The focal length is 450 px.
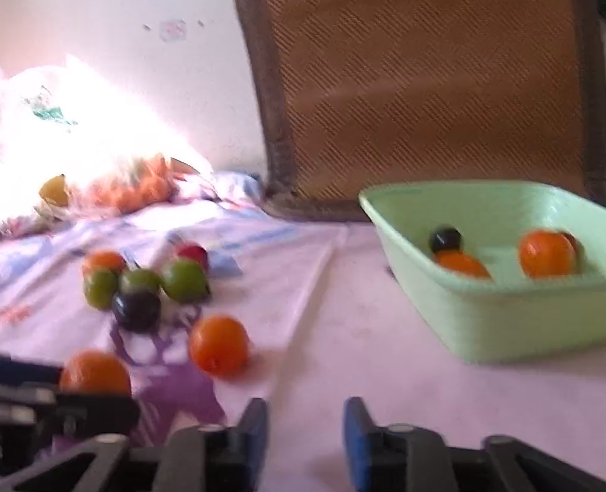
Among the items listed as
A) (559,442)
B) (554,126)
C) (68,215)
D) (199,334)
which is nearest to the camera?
(559,442)

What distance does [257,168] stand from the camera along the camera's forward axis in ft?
1.806

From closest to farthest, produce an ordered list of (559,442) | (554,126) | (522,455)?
1. (522,455)
2. (559,442)
3. (554,126)

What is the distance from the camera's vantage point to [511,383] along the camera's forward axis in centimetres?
19.4

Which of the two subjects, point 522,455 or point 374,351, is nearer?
point 522,455

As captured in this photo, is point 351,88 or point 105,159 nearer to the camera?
point 351,88

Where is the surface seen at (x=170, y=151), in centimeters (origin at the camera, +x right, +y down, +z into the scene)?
(-17.2, -12.6, 57.1)

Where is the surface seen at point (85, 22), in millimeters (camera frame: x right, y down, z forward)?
(-294, -316, 522)

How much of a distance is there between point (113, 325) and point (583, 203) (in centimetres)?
33.7

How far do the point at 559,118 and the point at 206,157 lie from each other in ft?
1.360

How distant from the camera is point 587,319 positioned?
19.3 cm

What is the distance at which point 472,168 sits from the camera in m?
0.454

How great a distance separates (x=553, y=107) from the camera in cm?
40.4

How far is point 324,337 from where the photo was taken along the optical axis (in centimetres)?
24.3

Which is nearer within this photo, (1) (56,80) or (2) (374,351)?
(2) (374,351)

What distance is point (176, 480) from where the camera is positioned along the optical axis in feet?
0.227

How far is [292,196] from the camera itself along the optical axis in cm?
50.4

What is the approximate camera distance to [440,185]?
32.9cm

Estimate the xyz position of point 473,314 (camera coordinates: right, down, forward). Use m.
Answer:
(0.075, 0.029, 0.189)

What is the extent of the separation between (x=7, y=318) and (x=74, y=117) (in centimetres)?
32.9

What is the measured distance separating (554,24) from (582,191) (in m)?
0.178

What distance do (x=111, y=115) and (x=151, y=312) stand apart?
41.4 cm

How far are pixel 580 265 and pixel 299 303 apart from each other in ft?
0.674
